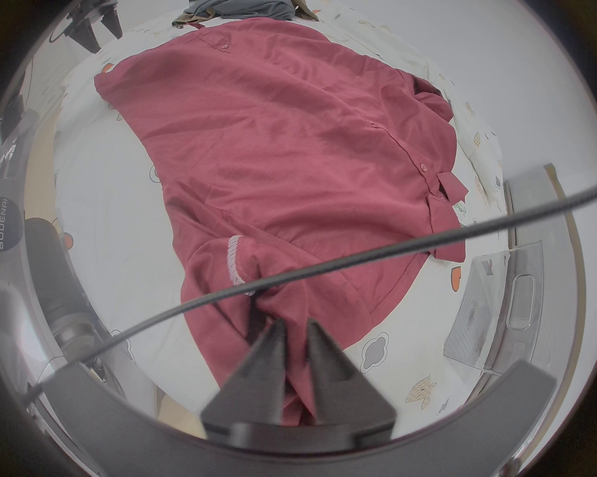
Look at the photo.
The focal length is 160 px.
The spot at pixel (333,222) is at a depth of 0.132 meters.
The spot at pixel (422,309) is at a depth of 0.163 meters.
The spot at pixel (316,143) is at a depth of 0.146 meters.
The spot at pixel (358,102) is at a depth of 0.190 meters.
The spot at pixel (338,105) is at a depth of 0.150 meters.
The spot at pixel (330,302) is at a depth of 0.123 meters.
